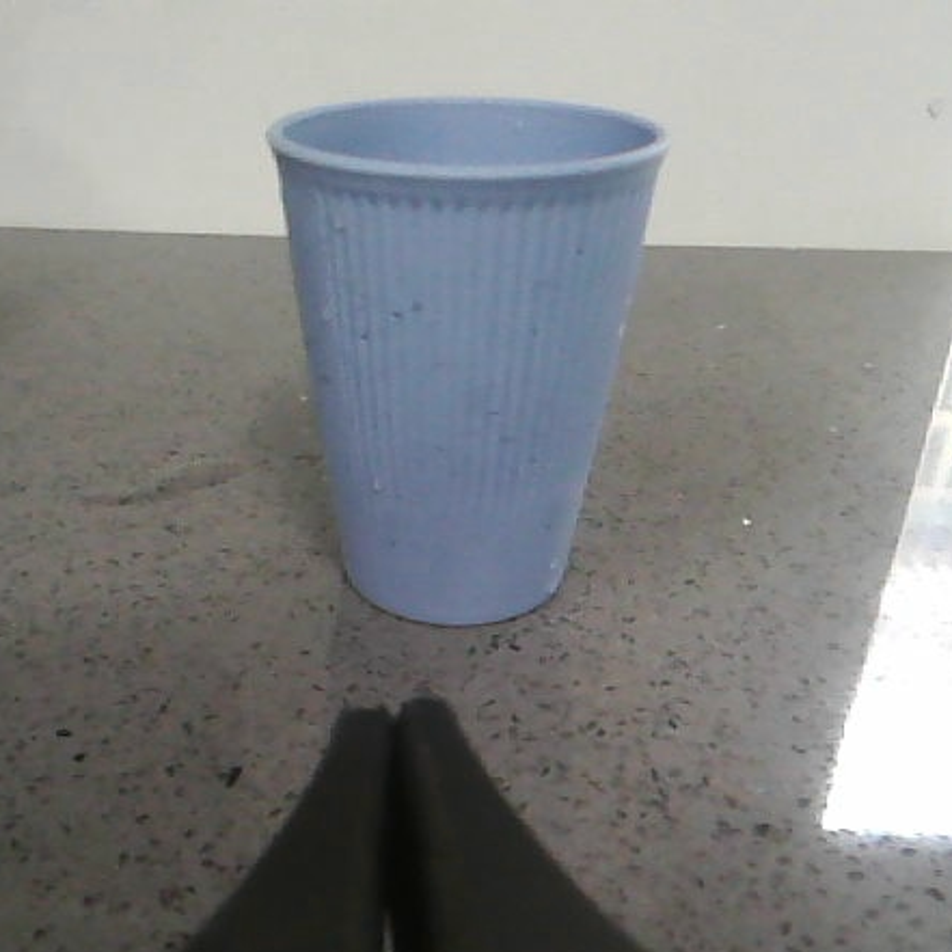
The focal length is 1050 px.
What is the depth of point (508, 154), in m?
0.253
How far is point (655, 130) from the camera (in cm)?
21.9
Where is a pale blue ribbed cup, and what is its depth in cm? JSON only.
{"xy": [465, 357], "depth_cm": 20.8}
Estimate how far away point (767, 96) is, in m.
0.504
